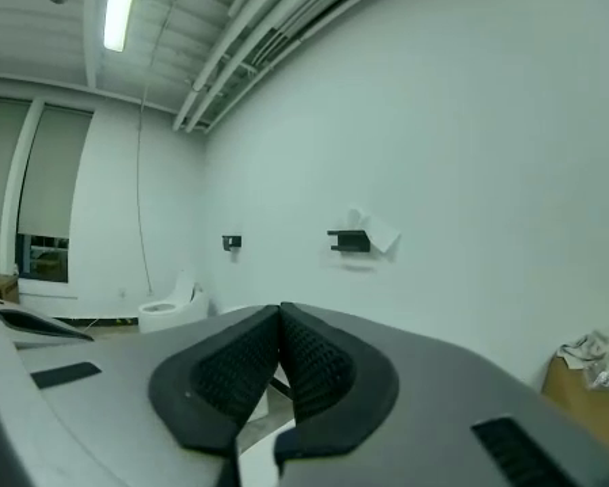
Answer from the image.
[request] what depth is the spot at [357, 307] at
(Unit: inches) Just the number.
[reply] 37
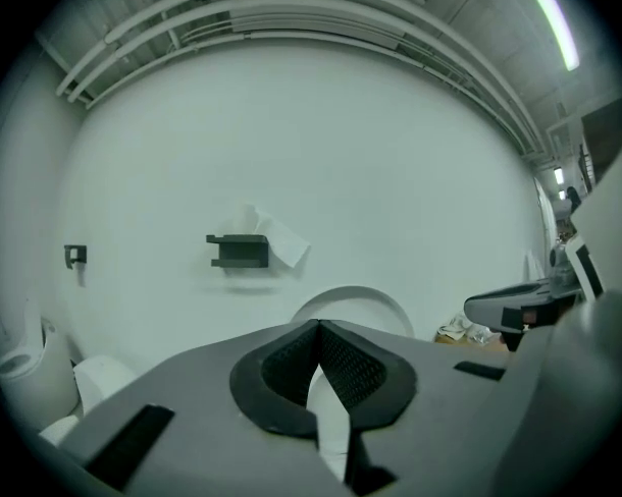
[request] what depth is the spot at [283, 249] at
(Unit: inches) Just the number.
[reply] 19
